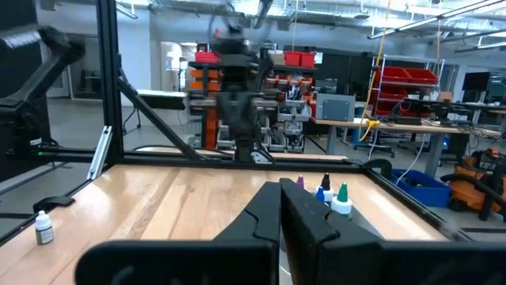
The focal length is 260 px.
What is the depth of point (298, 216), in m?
0.07
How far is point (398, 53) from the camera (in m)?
4.70
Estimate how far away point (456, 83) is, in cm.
465.7
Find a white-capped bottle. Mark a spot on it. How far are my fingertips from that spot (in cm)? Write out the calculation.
Where the fingertips would meet: pixel (279, 187), depth ~ 10.9 cm
White-capped bottle: pixel (43, 221), depth ~ 36.4 cm
Forward = object depth - fingertip depth = 36.4 - 10.9 = 25.5 cm
Right of the fingertips ~ -31.5 cm
Down from the fingertips ~ 9.3 cm
Straight-line distance = sqrt(forward**2 + right**2 + down**2) = sqrt(25.5**2 + (-31.5)**2 + 9.3**2) = 41.6 cm
